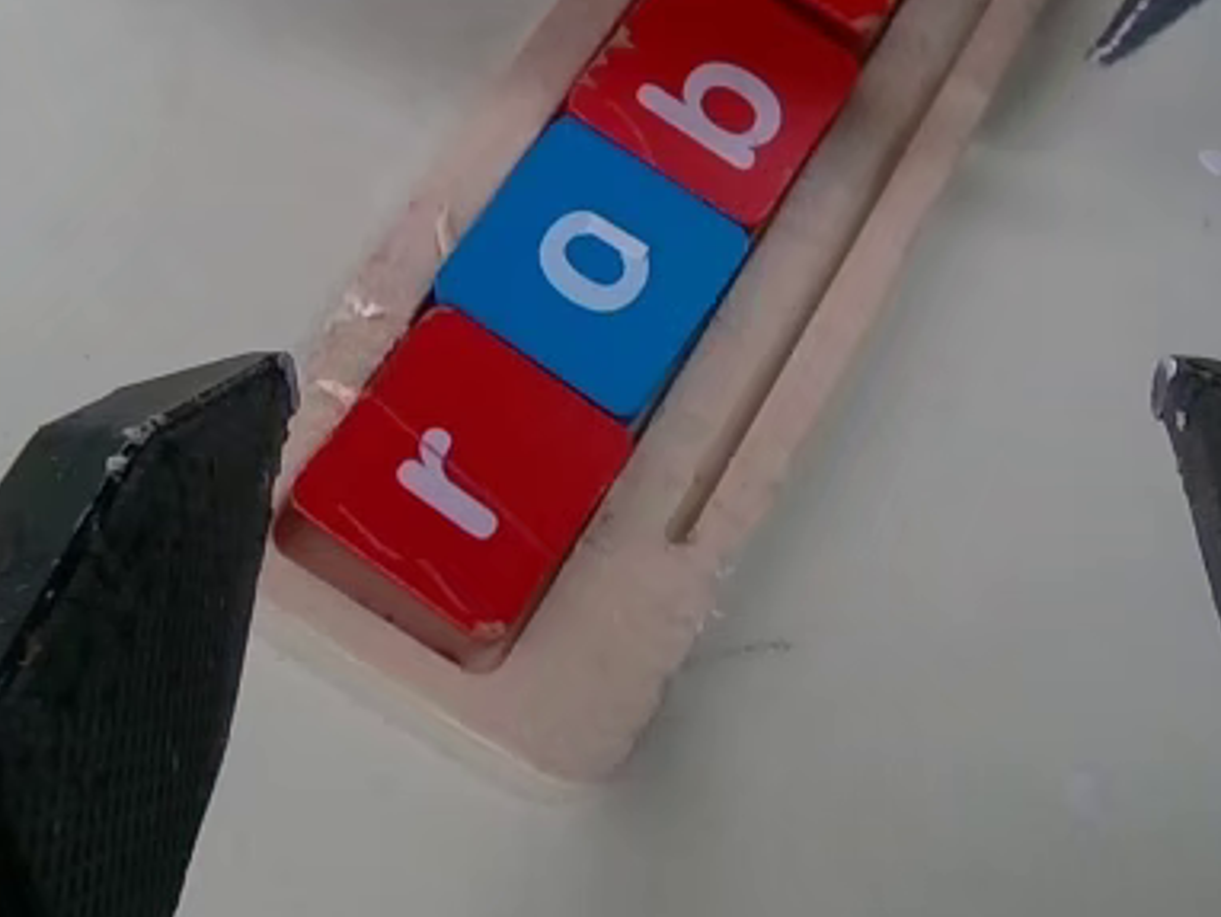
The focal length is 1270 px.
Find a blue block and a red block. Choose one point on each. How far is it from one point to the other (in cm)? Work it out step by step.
Blue block: at (596, 263), depth ≈ 16.2 cm
Red block: at (717, 81), depth ≈ 17.2 cm
Offset across the image ≈ 3.0 cm
Depth offset = 17.2 - 16.2 = 1.0 cm
Straight-line distance = sqrt(offset across the image^2 + depth offset^2) = sqrt(3.0^2 + 1.0^2) = 3.2 cm
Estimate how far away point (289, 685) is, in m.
0.147
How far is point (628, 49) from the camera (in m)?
0.172
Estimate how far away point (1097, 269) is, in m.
0.179
